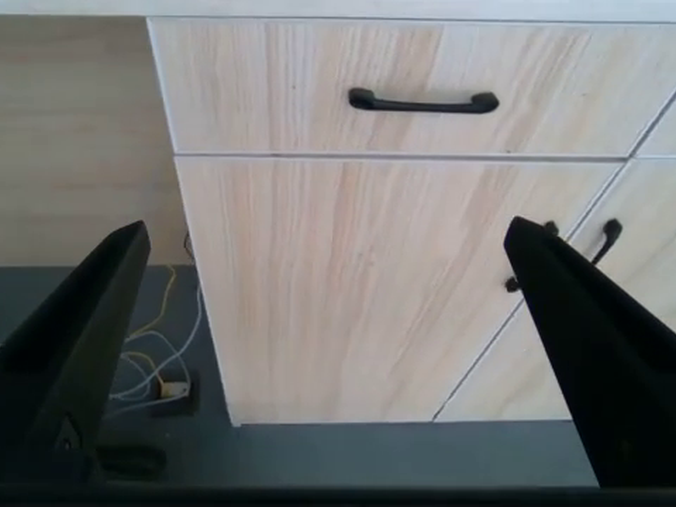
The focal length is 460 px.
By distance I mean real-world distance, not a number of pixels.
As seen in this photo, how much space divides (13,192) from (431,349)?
3.540 ft

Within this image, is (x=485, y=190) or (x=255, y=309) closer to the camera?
(x=485, y=190)

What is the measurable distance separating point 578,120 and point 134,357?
1058mm

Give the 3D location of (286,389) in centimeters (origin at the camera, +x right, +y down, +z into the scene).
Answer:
(-10.4, 27.3, 92.3)

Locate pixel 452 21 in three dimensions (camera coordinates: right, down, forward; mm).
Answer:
(89, -182, 372)

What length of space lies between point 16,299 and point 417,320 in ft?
3.493

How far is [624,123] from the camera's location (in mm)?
495

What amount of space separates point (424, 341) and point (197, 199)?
0.474m

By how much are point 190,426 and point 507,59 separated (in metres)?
0.978

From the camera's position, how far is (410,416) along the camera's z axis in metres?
1.080

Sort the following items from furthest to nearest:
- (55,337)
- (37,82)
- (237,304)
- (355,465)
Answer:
(355,465) → (37,82) → (237,304) → (55,337)

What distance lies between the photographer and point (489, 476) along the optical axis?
3.364 feet

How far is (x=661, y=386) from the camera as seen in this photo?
7.8cm

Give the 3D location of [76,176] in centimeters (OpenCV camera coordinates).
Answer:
(-64.4, -18.9, 108.6)

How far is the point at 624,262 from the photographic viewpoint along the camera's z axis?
0.664m

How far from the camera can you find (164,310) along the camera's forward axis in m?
1.188

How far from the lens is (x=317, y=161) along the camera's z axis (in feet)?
1.575

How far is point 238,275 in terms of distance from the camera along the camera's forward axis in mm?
640

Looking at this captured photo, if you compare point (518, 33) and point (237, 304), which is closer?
point (518, 33)

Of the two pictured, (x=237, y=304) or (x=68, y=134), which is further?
(x=68, y=134)

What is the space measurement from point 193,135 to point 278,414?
755 mm

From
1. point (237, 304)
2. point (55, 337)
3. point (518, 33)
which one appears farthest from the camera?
point (237, 304)

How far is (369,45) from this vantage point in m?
0.380
